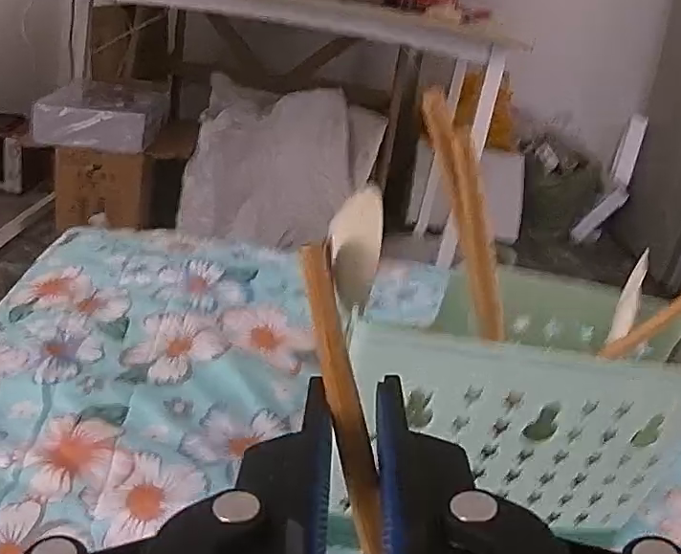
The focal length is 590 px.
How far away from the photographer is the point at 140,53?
173.3 centimetres

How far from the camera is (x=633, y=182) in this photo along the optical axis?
2.139 meters

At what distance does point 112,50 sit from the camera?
167.6 centimetres

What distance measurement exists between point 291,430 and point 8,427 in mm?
165

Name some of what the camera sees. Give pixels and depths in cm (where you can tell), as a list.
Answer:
- wooden chopstick (338, 342)
- floral tablecloth (122, 370): 34.5 cm
- mint-green perforated utensil basket (543, 418): 24.0 cm

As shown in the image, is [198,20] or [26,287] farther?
[198,20]

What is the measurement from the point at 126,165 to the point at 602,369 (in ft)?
4.138

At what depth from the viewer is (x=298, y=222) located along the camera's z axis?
5.281 feet

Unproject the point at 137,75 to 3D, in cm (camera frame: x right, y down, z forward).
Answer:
(-66.4, -64.9, 175.4)

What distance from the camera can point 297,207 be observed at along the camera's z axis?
5.235 ft

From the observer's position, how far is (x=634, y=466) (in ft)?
0.848

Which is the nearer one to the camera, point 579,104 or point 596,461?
point 596,461

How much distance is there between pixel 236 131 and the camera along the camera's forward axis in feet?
4.721

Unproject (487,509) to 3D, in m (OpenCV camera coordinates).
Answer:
(0.020, 0.033, 0.076)

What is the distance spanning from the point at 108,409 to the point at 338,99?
139.1 centimetres

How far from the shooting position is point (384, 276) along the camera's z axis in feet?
1.649

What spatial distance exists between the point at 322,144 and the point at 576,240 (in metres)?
1.155

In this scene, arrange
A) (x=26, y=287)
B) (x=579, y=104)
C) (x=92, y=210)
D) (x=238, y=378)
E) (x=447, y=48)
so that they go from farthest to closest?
(x=579, y=104) > (x=92, y=210) > (x=447, y=48) > (x=26, y=287) > (x=238, y=378)
